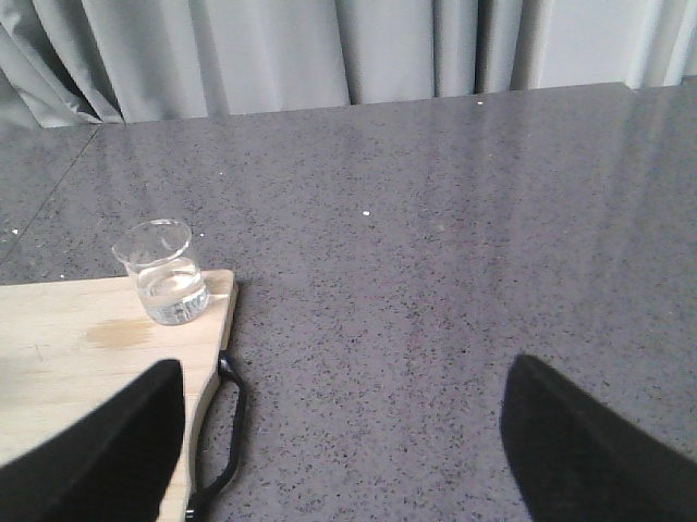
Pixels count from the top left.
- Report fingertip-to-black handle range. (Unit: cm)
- It measures 21.1 cm.
